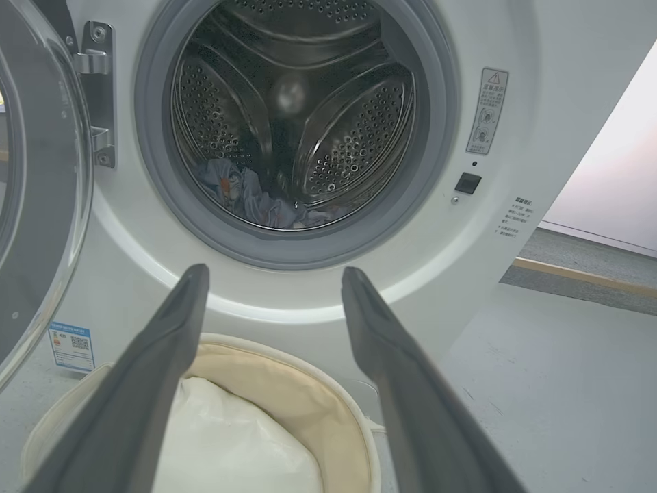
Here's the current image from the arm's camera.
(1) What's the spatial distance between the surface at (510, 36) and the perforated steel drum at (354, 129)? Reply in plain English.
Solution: Straight-line distance, the surface at (510, 36) to the perforated steel drum at (354, 129): 16.2 inches.
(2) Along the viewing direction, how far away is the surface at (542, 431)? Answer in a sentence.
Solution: From where the picture was taken, the surface at (542, 431) is about 31.2 inches away.
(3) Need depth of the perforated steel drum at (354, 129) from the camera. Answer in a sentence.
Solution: Relative to the camera, the perforated steel drum at (354, 129) sits at a depth of 28.0 inches.
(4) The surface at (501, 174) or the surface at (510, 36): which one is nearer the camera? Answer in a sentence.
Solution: The nearer to the camera, of the surface at (501, 174) and the surface at (510, 36), is the surface at (510, 36).
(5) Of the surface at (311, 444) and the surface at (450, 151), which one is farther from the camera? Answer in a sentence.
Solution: Of the surface at (450, 151) and the surface at (311, 444), the one sitting further away is the surface at (311, 444).
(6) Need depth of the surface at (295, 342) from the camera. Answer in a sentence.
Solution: Looking through the camera, the surface at (295, 342) is about 19.8 inches away.
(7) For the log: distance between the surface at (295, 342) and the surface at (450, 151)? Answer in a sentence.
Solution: The estimated distance from the surface at (450, 151) to the surface at (295, 342) is 13.0 inches.
